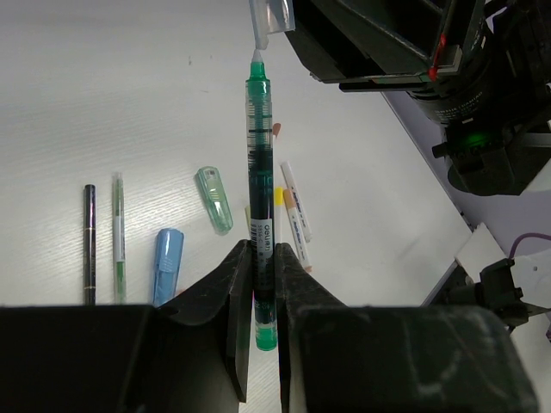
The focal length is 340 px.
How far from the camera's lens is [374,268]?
52.9 cm

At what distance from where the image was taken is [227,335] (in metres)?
0.062

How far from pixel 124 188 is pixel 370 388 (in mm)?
381

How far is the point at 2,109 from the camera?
0.330 meters

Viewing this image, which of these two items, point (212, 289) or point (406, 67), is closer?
point (212, 289)

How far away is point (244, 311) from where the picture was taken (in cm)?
9.1

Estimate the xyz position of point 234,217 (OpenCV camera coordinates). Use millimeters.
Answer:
(-55, 7, 427)

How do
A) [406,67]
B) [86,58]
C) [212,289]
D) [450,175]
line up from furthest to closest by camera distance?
[86,58] → [450,175] → [406,67] → [212,289]

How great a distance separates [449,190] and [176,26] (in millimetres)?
684

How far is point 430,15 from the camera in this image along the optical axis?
0.136 metres

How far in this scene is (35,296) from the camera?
11.24 inches

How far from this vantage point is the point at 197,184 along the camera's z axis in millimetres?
416

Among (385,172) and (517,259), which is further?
(385,172)

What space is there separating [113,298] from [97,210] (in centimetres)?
9.2

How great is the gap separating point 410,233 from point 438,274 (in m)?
0.091

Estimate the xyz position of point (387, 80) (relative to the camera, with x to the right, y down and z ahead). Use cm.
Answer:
(5.3, -6.3, 16.1)

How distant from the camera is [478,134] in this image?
24.0 cm

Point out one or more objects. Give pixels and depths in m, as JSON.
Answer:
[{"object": "green pen", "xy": [260, 172], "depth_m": 0.124}]
